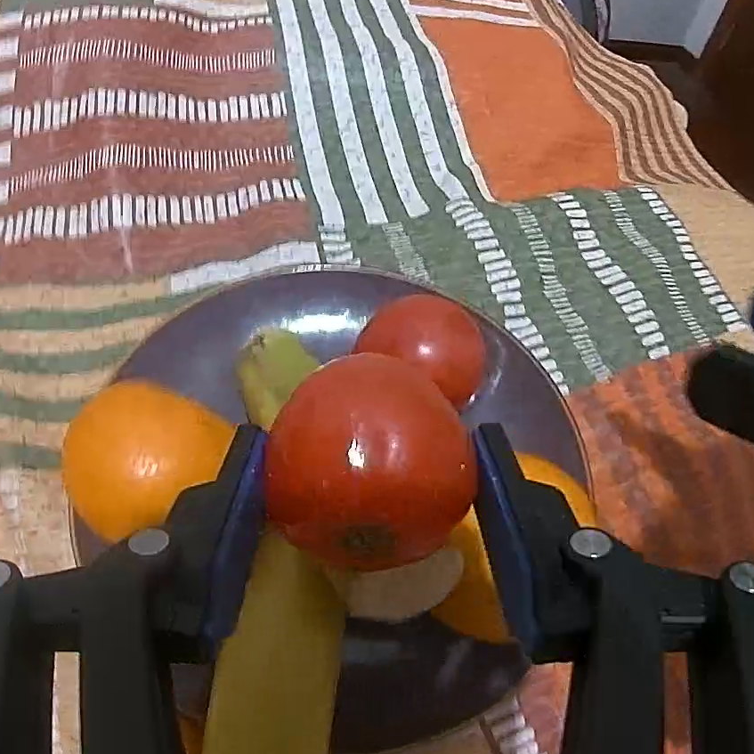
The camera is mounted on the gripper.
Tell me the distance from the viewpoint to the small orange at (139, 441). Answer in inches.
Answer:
5.4 in.
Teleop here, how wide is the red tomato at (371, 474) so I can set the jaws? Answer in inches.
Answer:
1.6 in.
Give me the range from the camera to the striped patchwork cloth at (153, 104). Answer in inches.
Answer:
11.2 in.
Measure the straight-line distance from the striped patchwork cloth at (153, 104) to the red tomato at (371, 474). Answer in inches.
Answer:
10.7 in.
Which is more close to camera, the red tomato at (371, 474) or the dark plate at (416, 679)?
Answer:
The red tomato.
